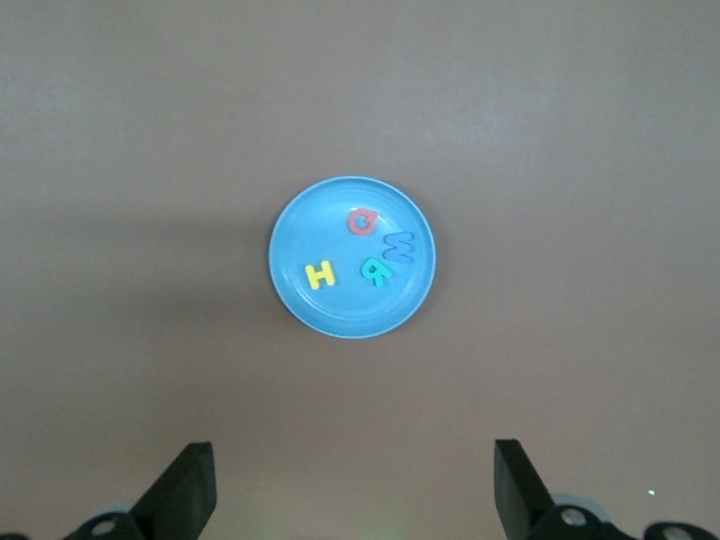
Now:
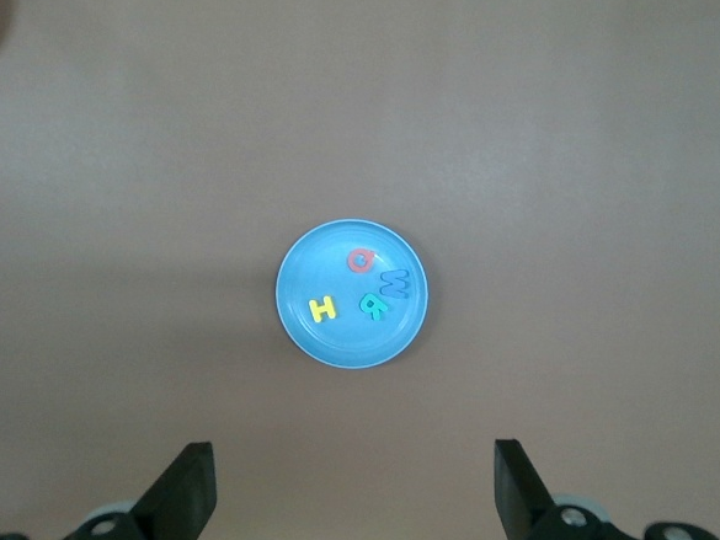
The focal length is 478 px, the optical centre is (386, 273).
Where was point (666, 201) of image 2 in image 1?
[690, 159]
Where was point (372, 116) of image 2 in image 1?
[375, 58]
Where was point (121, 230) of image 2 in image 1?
[89, 187]
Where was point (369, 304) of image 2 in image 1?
[371, 269]
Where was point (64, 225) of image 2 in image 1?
[22, 181]
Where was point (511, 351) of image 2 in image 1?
[520, 318]
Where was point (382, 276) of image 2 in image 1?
[385, 239]
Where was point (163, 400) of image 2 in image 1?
[146, 373]
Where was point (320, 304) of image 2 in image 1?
[318, 269]
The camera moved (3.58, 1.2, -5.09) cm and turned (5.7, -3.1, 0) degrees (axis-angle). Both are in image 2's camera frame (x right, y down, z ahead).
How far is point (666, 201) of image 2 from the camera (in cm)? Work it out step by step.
Match in image 1: (690, 159)
Lens distortion: small
Without the rotation = (690, 159) rotated by (-5.7, 3.1, 0) degrees = (721, 205)
Shift in x = 721 - 666 = 55 px
Pixels from centre = 721 - 386 = 335 px
Depth = (focal length * move right - pixels from centre * move ahead) / shift = (478 * 3.58 - 335 * (-5.09)) / 55 = (1711.24 - (-1705.15)) / 55 = 3416.39 / 55 = 62.1 cm
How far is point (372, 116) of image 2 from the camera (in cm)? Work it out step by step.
Match in image 1: (375, 58)
Lens distortion: small
Without the rotation = (375, 58) rotated by (-5.7, 3.1, 0) degrees = (401, 113)
Shift in x = 401 - 372 = 29 px
Pixels from centre = 401 - 386 = 15 px
Depth = (focal length * move right - pixels from centre * move ahead) / shift = (478 * 3.58 - 15 * (-5.09)) / 29 = (1711.24 - (-76.35)) / 29 = 1787.59 / 29 = 61.6 cm
